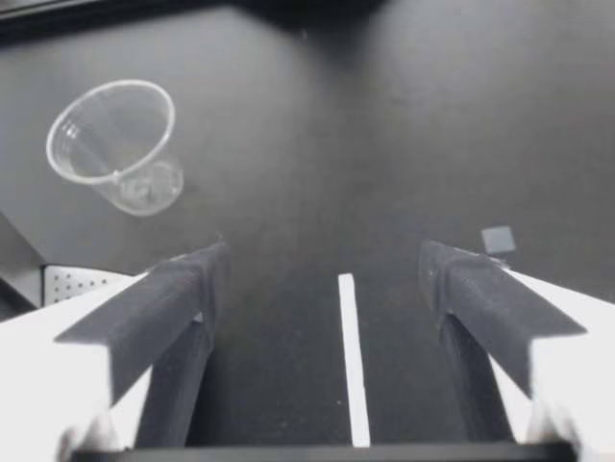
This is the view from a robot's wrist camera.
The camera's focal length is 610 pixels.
Give the depth of the cup @ <115, 145> relative to the camera. Measure in centimeters. No need to be exact. Number only. 47
How much farther into the scene does pixel <43, 176> lie than pixel <407, 384> (centimeters)? No need to be exact. Number only. 13
Find the depth of pixel <133, 38>. Measure in centimeters. No need to be exact. Number only. 57
Looking at this photo, what's the depth of pixel <356, 265> (centimeters)? No need to be exact. Number only. 41
